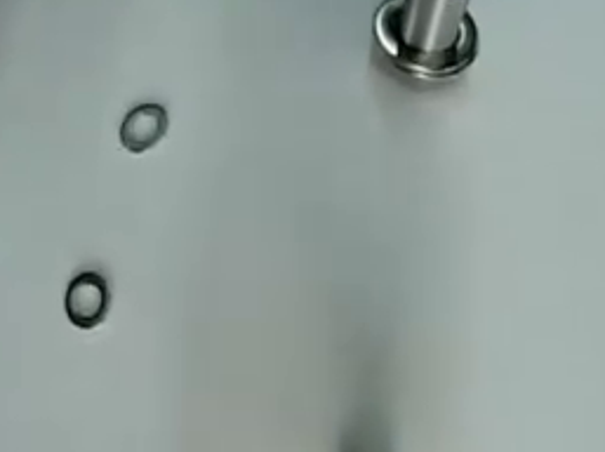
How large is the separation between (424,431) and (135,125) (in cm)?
14.3

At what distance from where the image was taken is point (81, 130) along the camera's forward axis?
176mm

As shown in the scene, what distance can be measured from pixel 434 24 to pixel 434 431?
0.409 ft

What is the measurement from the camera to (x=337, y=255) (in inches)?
6.10

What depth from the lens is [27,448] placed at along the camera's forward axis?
147mm

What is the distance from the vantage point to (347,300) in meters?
0.151

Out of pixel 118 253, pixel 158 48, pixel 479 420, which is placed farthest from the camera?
pixel 158 48

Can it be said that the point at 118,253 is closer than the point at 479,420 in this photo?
No

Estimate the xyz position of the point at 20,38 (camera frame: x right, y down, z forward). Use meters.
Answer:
(-0.131, -0.090, 0.193)

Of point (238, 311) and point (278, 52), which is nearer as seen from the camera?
point (238, 311)

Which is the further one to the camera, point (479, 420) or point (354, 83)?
point (354, 83)

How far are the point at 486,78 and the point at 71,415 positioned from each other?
18.7 centimetres

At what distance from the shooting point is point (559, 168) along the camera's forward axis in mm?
157

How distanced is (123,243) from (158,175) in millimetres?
26

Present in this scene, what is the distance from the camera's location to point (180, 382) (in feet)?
0.489

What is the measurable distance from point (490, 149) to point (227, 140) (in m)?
0.089

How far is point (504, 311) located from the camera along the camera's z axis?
146mm

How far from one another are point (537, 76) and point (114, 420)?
19.2 centimetres

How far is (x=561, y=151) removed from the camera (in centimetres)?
15.8

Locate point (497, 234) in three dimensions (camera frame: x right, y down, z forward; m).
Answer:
(0.063, 0.002, 0.153)

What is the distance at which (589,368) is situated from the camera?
0.455 ft

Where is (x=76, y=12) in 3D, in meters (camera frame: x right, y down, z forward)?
(-0.101, -0.097, 0.193)

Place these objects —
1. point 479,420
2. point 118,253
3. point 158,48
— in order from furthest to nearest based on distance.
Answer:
point 158,48 > point 118,253 > point 479,420
